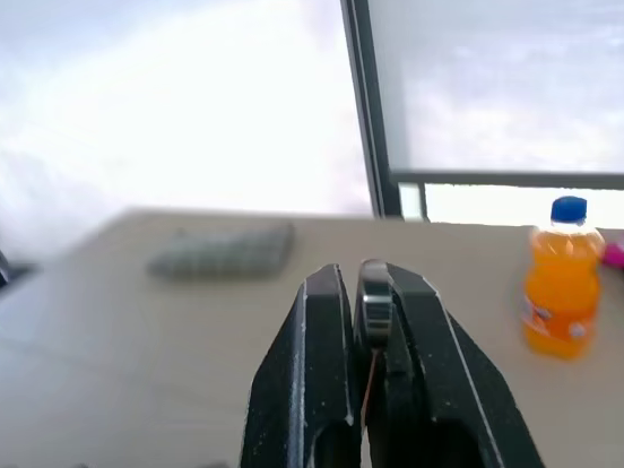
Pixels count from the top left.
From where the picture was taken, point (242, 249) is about 653 millimetres away.
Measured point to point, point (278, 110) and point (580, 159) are 556 millimetres apart.
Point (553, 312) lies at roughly 389 millimetres from the camera.
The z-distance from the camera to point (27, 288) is 775 millimetres.
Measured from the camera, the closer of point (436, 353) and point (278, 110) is point (436, 353).
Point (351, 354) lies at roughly 65 millimetres from the camera.
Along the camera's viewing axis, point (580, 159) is 681 millimetres out.
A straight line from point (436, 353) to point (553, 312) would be 382 millimetres long.
